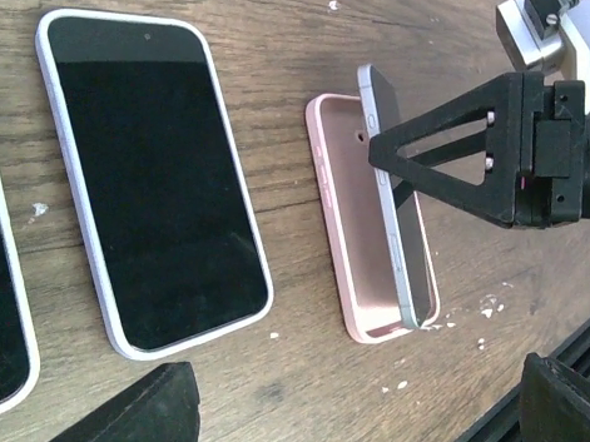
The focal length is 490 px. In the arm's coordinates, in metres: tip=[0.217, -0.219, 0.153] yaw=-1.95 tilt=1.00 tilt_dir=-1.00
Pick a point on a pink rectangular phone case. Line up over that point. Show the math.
Pink rectangular phone case: at (338, 138)
Spot straight below the gripper: (117, 382)
Gap right in the picture ≈ 0.113 m
Gap up in the picture ≈ 0.145 m
Picture right, in the arm's axes = (cos(yaw), sin(yaw)) = (cos(-1.95), sin(-1.95)) = (-0.370, -0.929)
Picture up, in the arm's axes = (-sin(yaw), cos(yaw)) = (0.929, -0.370)
Move = gap right · picture right + gap up · picture up = 0.113 · (-0.370, -0.929) + 0.145 · (0.929, -0.370) = (0.093, -0.159) m
New position = tip + move = (0.217, -0.219) + (0.093, -0.159) = (0.310, -0.378) m
Length of the move = √(0.093² + (-0.159)²) = 0.184 m
Already lined up (within 0.02 m)? 0.184 ≥ 0.02, so no
